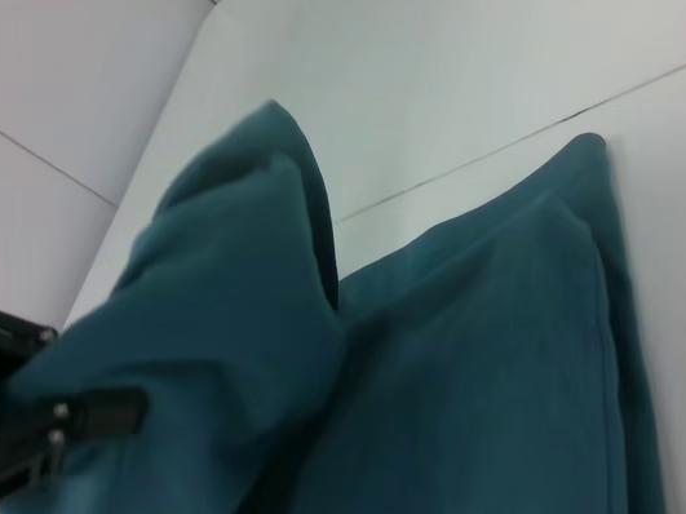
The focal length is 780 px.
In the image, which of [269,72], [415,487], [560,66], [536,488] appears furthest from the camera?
[269,72]

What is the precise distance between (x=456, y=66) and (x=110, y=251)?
21.67 inches

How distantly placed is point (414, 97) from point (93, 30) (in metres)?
0.648

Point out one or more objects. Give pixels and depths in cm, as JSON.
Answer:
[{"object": "shirt", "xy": [490, 366], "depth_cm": 36.4}]

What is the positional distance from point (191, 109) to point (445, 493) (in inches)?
29.72

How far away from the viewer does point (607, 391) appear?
31.5 cm

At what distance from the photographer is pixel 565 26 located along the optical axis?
0.477 meters

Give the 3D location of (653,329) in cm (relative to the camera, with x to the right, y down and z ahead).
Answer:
(12.4, 2.9, 31.8)

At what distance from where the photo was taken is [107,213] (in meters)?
1.021

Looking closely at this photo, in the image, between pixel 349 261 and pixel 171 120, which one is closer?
pixel 349 261

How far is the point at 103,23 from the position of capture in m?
1.068

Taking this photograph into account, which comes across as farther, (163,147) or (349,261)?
(163,147)

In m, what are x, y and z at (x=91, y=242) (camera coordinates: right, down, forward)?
(-0.321, -0.019, 0.996)

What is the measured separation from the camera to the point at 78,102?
3.352 feet

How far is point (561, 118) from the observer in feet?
1.421

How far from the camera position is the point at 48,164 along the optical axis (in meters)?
0.979

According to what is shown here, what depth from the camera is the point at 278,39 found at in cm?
88.8

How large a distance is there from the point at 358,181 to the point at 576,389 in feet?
0.919
